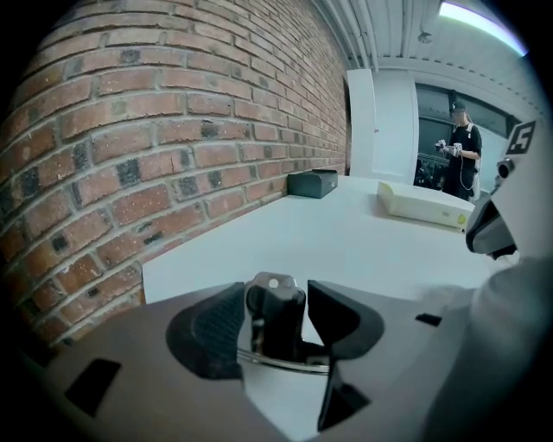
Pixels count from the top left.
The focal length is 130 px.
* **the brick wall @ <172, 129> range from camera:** 0.177 metres.
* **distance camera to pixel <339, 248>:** 0.208 metres.
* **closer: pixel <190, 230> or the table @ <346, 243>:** The table @ <346, 243>.
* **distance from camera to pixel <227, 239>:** 0.255 metres.
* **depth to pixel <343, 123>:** 1.066 metres.
